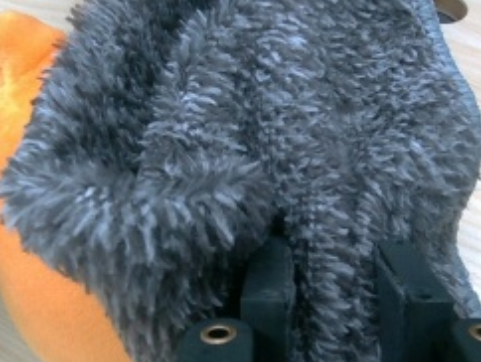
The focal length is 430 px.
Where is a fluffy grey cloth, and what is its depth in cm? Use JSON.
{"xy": [267, 148], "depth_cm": 10.1}
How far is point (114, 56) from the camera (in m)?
0.10
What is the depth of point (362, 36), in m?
0.13
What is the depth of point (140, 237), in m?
0.08
